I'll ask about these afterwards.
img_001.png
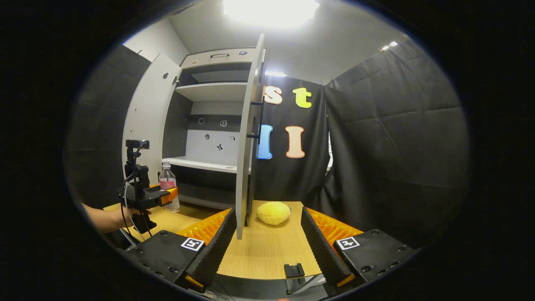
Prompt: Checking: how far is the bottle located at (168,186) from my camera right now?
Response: The camera's distance to the bottle located at (168,186) comes out to 30.5 cm.

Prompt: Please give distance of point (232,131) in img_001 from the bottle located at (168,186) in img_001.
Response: Point (232,131) in img_001 and the bottle located at (168,186) in img_001 are 55.7 cm apart.

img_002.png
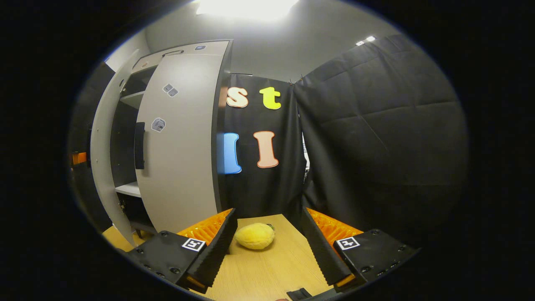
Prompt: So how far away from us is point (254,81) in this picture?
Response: Point (254,81) is at a depth of 96.8 cm.

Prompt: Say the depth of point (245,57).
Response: From where the picture was taken, point (245,57) is about 103.8 cm away.

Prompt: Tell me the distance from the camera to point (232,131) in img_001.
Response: Relative to the camera, point (232,131) in img_001 sits at a depth of 78.9 cm.

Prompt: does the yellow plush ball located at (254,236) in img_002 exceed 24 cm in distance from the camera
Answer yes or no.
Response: yes

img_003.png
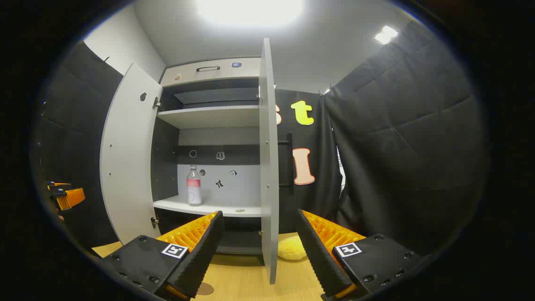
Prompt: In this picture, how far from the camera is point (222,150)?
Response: In camera coordinates, point (222,150) has a depth of 75.1 cm.

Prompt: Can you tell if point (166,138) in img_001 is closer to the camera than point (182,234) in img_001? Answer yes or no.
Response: no

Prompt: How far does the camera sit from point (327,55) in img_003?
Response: Relative to the camera, point (327,55) in img_003 sits at a depth of 124.8 cm.

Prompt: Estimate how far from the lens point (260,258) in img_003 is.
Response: Point (260,258) in img_003 lies at roughly 51.4 cm from the camera.

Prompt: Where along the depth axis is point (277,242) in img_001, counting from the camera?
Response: The depth of point (277,242) in img_001 is 49.2 cm.

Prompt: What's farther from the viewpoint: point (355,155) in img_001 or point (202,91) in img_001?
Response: Between point (202,91) in img_001 and point (355,155) in img_001, the one that lies farther from the camera is point (355,155) in img_001.

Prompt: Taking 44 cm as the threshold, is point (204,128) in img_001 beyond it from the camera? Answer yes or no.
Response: yes

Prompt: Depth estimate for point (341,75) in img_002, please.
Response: Seen from the camera, point (341,75) in img_002 lies at a depth of 63.0 cm.

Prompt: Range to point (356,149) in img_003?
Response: Point (356,149) in img_003 lies at roughly 89.0 cm from the camera.

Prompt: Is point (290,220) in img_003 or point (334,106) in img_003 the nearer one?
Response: Looking at point (290,220) in img_003 and point (334,106) in img_003, the camera sits closer to point (290,220) in img_003.

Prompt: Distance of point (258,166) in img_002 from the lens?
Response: Seen from the camera, point (258,166) in img_002 lies at a depth of 91.1 cm.

